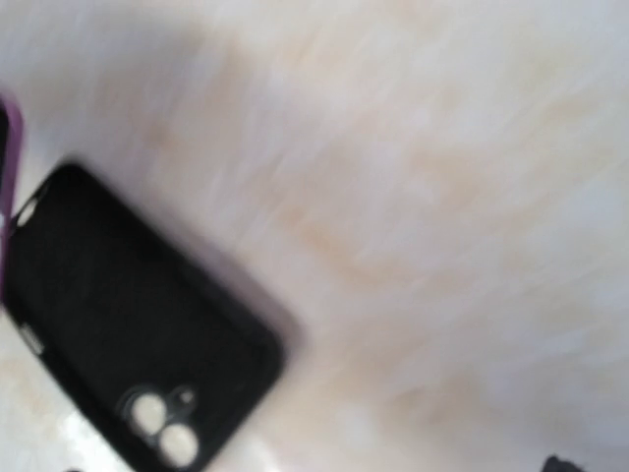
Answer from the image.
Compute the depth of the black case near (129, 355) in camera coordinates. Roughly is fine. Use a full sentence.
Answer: In this image, the depth of the black case near (129, 355) is roughly 19 centimeters.
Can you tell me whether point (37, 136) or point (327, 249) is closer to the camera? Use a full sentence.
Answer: From the camera's viewpoint, the closer of point (37, 136) and point (327, 249) is point (327, 249).
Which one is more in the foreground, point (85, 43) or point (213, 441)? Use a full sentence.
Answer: Between point (85, 43) and point (213, 441), the one more in the foreground is point (213, 441).
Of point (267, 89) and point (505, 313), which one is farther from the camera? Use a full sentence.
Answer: For point (505, 313) versus point (267, 89), the deeper object is point (267, 89).
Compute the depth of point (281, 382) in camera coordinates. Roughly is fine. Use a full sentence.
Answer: From the look of it, point (281, 382) is 18 centimeters from the camera.
